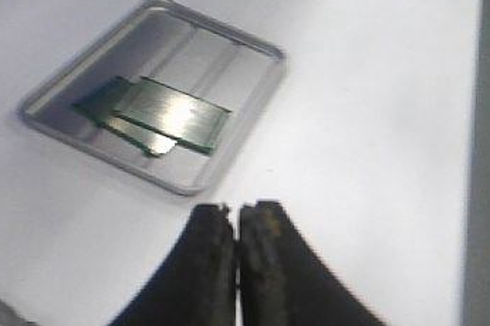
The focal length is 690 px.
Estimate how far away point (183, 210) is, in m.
0.467
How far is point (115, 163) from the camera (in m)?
0.482
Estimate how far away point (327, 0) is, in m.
0.797
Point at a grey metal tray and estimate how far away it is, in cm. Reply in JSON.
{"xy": [168, 43], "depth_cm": 63.1}
